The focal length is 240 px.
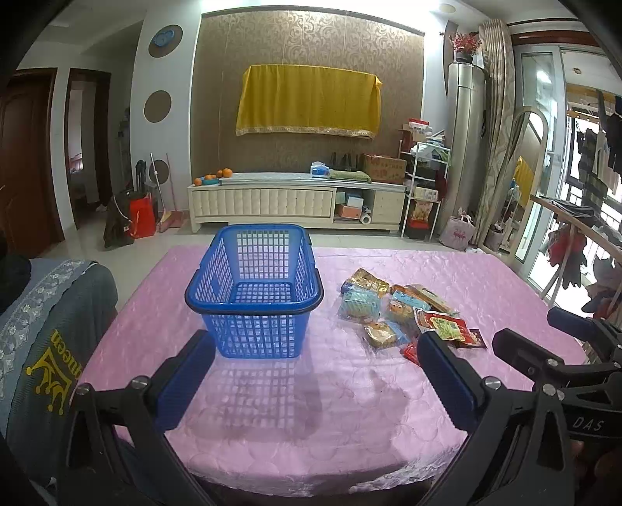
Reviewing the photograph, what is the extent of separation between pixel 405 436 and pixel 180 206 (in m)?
2.339

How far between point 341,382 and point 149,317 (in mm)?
380

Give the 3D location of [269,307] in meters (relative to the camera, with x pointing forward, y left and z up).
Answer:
(0.268, 0.053, -0.054)

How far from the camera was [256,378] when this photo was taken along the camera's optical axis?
0.312m

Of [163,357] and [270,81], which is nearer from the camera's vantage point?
[163,357]

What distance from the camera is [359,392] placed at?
304mm

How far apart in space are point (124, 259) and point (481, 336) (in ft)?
6.578

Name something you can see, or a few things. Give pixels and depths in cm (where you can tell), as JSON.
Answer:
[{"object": "clothes rack", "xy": [596, 238]}, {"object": "white TV cabinet", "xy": [296, 202], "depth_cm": 175.8}, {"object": "empty blue plastic basket", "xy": [254, 296], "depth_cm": 48.2}, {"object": "grey cover", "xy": [47, 342]}, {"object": "pink tablecloth", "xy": [330, 408], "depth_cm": 27.9}]

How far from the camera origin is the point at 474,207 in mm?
1852

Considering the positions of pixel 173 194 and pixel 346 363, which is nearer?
pixel 346 363

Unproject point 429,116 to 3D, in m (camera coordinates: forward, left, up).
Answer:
(1.767, -1.087, 1.364)

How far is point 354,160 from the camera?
195.9 centimetres

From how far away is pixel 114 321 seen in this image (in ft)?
1.144

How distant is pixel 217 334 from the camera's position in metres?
0.300

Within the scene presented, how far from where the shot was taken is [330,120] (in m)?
1.712

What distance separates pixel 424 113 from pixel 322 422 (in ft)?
7.933

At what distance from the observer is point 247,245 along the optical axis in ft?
1.615

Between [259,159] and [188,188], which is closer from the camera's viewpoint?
[188,188]
